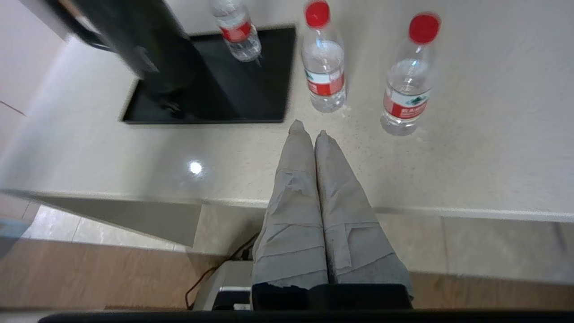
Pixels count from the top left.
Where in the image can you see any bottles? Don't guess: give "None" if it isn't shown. x=324, y=67
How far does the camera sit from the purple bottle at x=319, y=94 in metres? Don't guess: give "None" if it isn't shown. None
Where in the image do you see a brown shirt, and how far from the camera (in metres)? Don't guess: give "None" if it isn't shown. None
